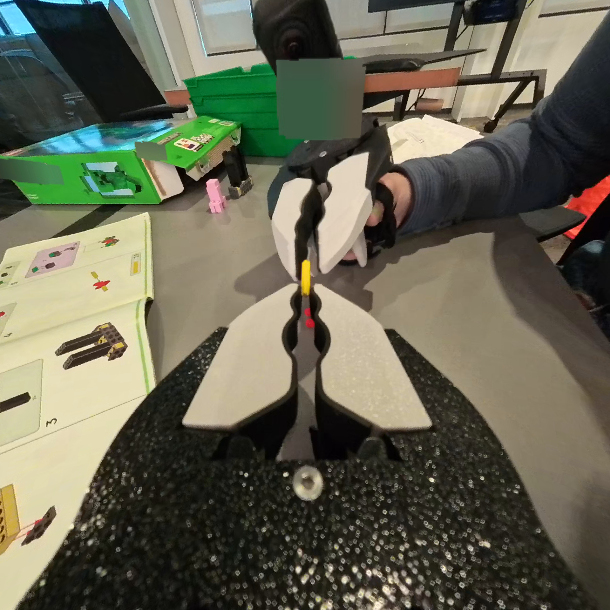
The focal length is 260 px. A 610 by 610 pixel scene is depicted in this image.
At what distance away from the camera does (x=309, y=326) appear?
0.213 metres

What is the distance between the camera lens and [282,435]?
7.6cm

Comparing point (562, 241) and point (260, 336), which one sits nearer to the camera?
point (260, 336)

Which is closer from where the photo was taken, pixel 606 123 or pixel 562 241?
pixel 606 123

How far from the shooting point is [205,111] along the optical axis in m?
0.503

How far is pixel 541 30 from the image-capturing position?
2514mm

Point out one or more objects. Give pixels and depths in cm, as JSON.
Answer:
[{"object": "small yellow Lego pin", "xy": [305, 277], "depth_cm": 13.9}, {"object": "green Lego box", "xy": [109, 155], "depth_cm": 36.0}, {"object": "open instruction booklet", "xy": [82, 297], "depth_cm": 26.1}, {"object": "grey worktop", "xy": [445, 330], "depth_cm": 20.0}, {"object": "black two-legged build", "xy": [238, 175], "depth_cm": 38.9}, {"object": "dark blue sleeve", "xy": [495, 171], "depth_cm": 26.1}]

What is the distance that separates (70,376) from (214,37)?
4.644 metres

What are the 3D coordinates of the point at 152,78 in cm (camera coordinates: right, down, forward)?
(-191.7, -285.9, 322.8)

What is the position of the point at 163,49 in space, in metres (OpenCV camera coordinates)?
(-1.721, -3.108, 3.112)

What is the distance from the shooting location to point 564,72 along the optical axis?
2663 millimetres

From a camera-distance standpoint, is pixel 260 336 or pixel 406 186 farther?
pixel 406 186

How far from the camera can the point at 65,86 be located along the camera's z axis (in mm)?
2496

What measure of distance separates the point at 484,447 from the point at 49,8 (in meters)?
1.596

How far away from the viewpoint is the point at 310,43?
160 mm

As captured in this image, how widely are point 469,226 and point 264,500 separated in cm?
33.7

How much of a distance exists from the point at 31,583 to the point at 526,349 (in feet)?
1.016

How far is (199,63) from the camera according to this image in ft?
11.028
